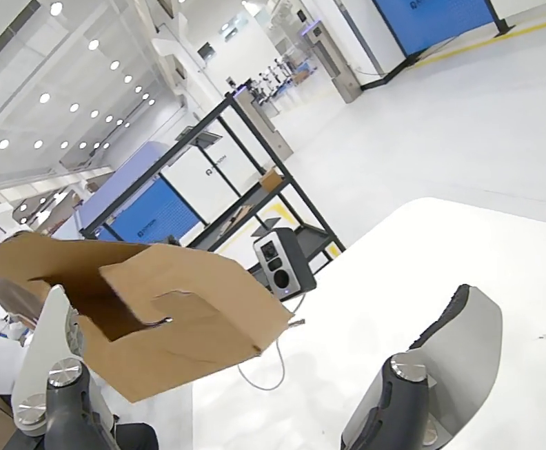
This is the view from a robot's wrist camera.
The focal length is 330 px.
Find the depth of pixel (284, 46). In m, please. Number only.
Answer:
5.50
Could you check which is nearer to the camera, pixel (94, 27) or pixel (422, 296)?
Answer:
pixel (422, 296)
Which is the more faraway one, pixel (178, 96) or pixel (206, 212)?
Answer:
pixel (178, 96)
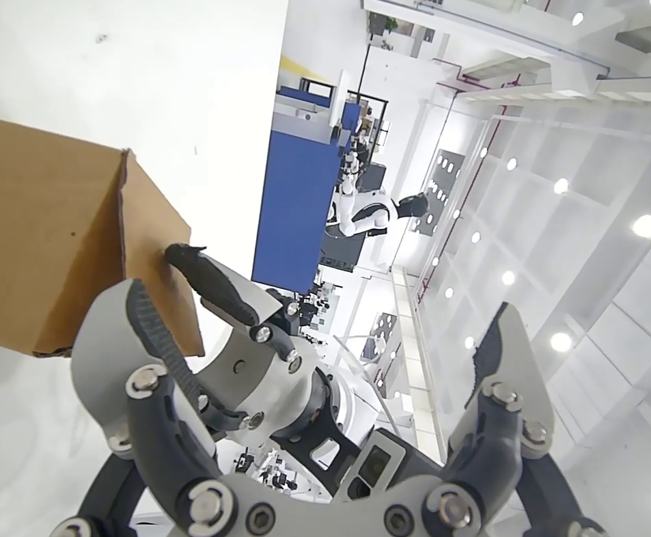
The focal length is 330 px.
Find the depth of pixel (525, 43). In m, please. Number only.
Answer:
6.44
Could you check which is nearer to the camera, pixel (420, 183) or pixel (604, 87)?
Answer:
pixel (604, 87)
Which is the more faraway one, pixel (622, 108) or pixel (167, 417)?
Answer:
pixel (622, 108)
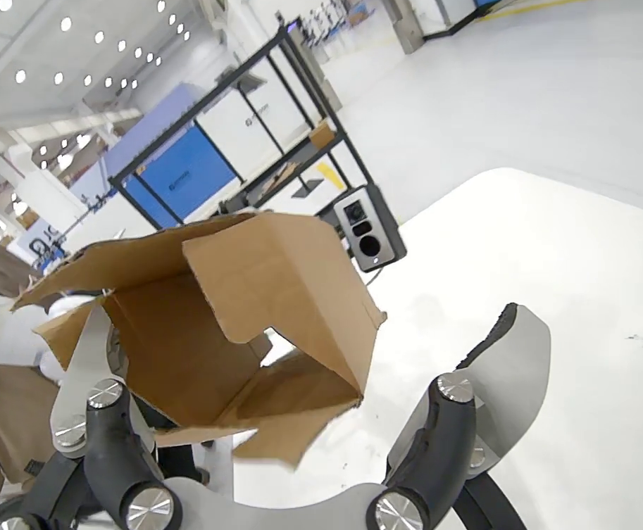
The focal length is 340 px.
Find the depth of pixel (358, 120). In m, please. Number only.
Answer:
3.56
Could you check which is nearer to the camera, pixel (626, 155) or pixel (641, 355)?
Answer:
pixel (641, 355)
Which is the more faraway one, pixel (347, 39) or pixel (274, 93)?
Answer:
pixel (347, 39)
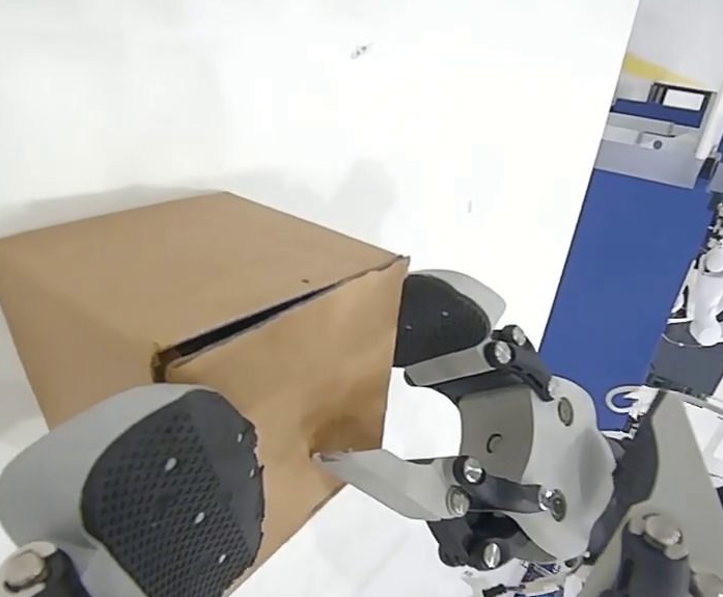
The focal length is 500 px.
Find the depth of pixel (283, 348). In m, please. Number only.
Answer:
0.12
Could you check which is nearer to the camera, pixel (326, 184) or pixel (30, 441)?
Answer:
pixel (30, 441)
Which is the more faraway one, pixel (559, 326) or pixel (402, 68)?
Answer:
pixel (559, 326)
